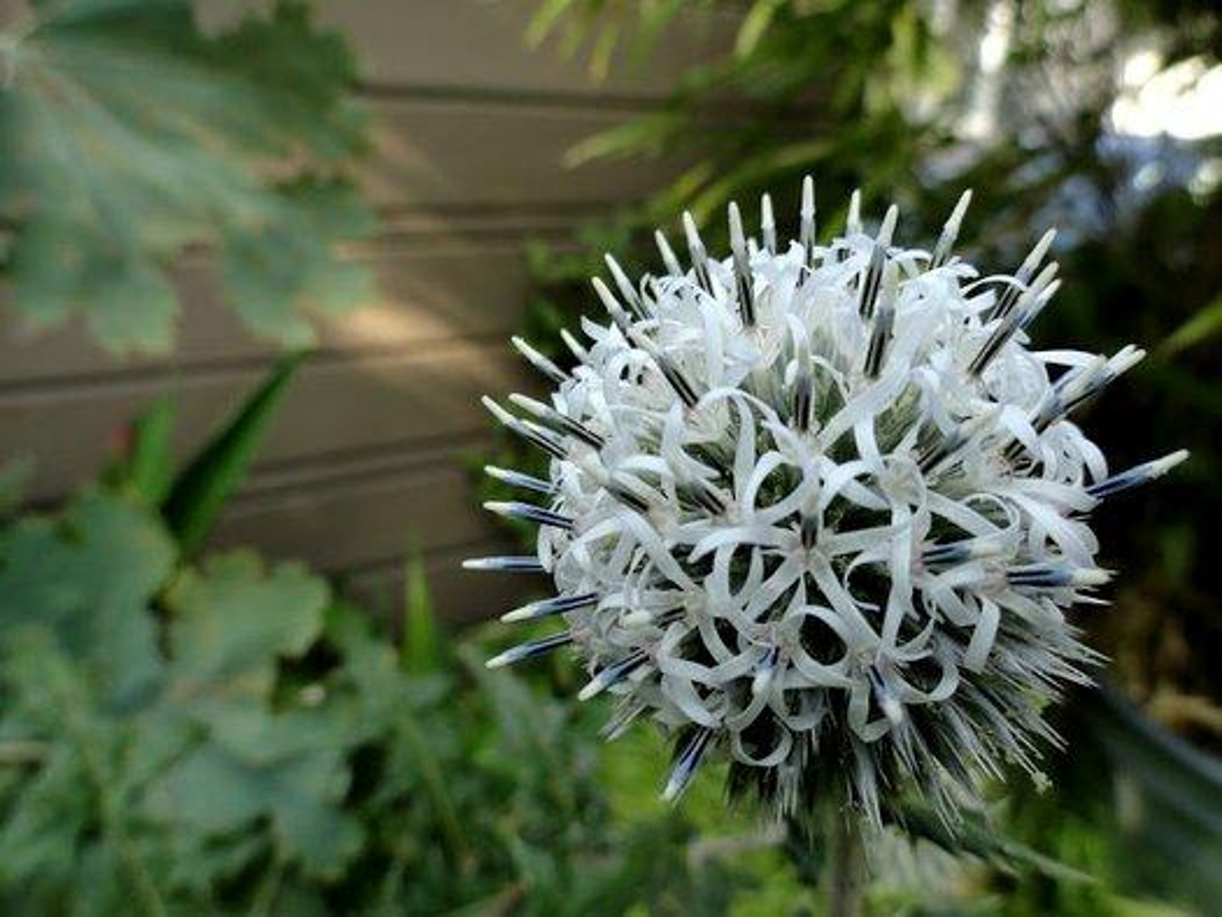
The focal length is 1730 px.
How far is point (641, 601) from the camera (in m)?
0.127
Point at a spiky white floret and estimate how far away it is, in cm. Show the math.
Location: (820, 508)
Endpoints: (520, 340), (1064, 683)
Size in pixels = √((1064 − 520)² + (683 − 340)²) = 643 px
Physical size ≈ 4.8 cm
Distance = focal length × physical size ÷ size in pixels = 1730 × 4.8 ÷ 643 = 12.9 cm
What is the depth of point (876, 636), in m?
0.125
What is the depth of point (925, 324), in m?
0.129
